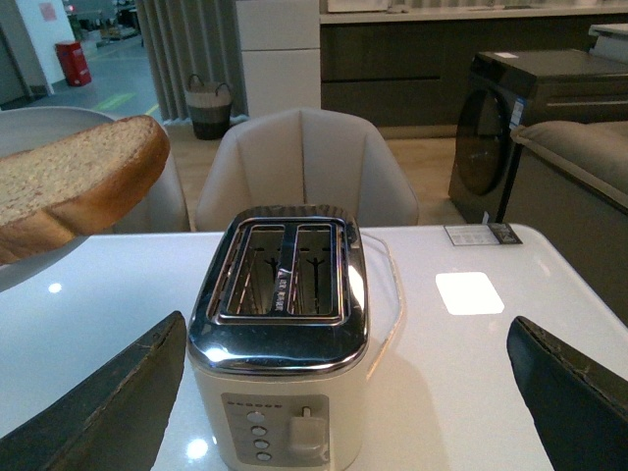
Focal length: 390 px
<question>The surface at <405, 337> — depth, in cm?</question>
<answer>Roughly 55 cm from the viewpoint.</answer>
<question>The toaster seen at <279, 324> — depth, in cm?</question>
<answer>Roughly 32 cm from the viewpoint.</answer>
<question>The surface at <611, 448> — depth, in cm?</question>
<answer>Roughly 7 cm from the viewpoint.</answer>
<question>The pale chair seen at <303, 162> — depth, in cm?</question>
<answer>Roughly 94 cm from the viewpoint.</answer>
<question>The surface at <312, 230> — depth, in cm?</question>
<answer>Roughly 45 cm from the viewpoint.</answer>
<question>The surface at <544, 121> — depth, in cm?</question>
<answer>Roughly 161 cm from the viewpoint.</answer>
